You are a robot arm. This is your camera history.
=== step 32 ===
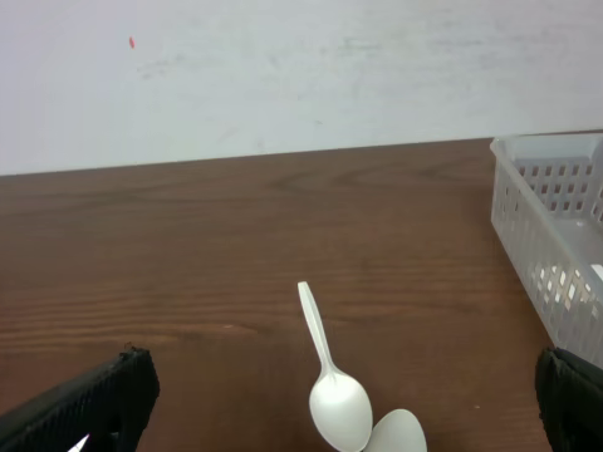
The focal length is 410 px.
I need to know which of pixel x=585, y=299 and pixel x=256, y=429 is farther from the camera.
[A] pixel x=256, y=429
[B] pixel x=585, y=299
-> A
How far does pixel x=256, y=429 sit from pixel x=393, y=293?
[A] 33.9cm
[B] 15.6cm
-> B
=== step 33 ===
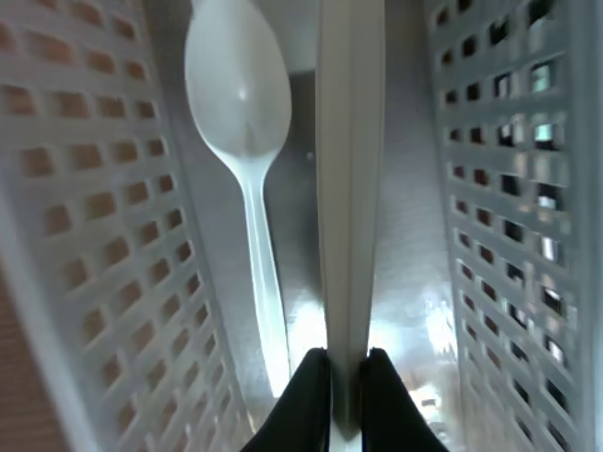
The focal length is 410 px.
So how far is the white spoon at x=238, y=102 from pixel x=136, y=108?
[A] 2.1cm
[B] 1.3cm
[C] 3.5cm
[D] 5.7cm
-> C
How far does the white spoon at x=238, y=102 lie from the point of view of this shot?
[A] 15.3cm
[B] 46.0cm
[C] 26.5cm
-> A
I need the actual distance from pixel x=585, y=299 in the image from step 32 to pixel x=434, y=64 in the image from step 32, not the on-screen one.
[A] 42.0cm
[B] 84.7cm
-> A
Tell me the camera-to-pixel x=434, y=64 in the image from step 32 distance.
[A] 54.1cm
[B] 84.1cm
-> A
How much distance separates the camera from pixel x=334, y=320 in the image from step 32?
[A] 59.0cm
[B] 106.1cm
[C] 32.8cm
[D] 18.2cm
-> C
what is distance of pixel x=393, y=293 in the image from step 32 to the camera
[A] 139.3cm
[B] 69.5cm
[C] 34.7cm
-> C
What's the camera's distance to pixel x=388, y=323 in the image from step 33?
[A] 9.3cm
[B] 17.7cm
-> B
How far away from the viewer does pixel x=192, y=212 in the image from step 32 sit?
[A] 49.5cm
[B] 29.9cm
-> A
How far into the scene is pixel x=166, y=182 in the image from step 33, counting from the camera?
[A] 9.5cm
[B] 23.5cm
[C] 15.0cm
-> C
